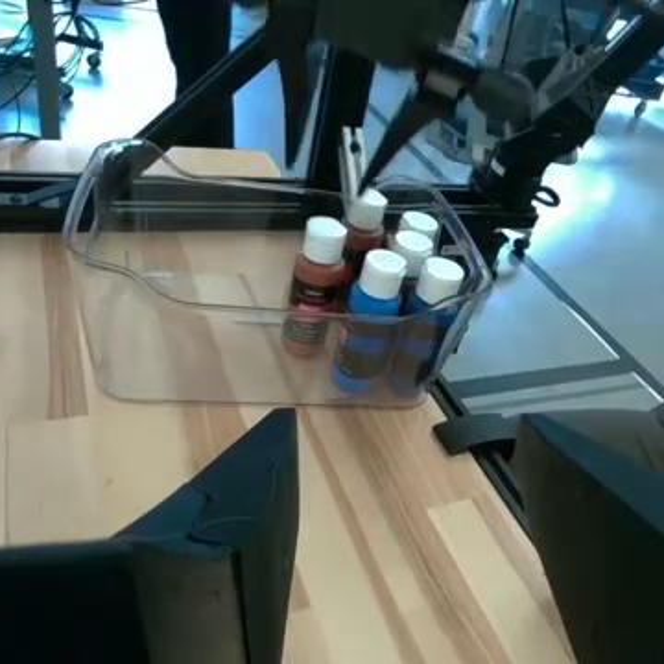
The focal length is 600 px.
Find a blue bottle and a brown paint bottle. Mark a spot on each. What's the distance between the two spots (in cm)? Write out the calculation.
Blue bottle: at (375, 296), depth ≈ 37.9 cm
Brown paint bottle: at (318, 277), depth ≈ 39.6 cm
Gap across the image ≈ 4.0 cm
Depth gap = 39.6 - 37.9 = 1.7 cm
Distance = √(gap across the image² + depth gap²) = √(4.0² + 1.7²) = 4.3 cm
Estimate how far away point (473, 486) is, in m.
0.384
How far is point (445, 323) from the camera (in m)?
0.390
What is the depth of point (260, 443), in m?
0.089
